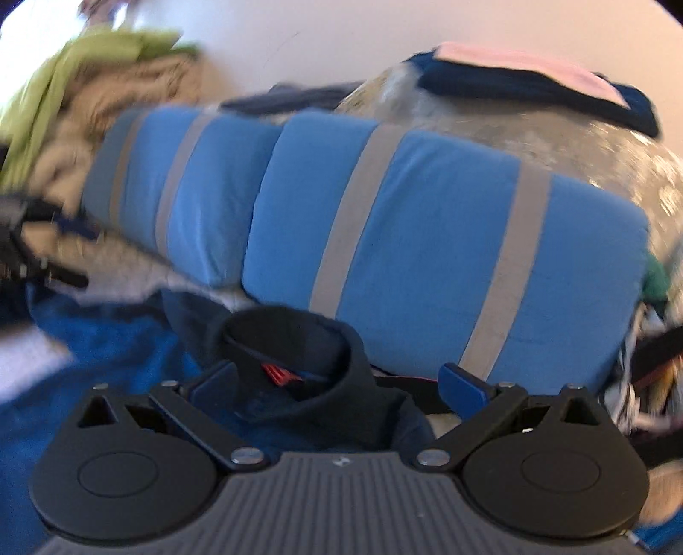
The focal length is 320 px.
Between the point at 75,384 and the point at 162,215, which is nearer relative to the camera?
the point at 75,384

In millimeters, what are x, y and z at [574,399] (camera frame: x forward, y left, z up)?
(72, -71, -33)

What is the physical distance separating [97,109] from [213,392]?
96.2 centimetres

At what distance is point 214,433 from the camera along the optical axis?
0.066 m

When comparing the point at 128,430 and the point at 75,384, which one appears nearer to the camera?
the point at 128,430

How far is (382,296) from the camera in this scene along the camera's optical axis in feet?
1.352

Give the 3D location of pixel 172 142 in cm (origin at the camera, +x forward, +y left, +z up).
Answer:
(54.7, 34.9, 30.8)

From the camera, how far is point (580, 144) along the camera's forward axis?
0.350 metres

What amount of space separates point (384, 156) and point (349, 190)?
68 millimetres

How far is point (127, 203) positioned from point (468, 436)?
30.95 inches

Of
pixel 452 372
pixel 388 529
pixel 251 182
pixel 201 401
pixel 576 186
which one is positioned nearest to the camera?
pixel 388 529

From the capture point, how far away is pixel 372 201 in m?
0.409

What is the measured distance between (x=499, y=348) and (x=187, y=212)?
56.5cm

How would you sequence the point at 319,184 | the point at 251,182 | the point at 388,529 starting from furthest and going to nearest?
the point at 251,182
the point at 319,184
the point at 388,529

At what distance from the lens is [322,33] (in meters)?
0.648

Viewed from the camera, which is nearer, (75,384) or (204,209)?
(75,384)

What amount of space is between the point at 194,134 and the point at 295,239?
0.333 meters

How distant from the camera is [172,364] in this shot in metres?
0.358

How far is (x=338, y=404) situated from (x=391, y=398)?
7.3 centimetres

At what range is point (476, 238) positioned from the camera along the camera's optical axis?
355 mm

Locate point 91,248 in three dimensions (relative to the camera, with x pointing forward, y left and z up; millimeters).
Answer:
(632, 638, 108)

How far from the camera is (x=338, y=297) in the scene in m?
0.442

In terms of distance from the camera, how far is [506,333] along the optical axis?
34.6cm
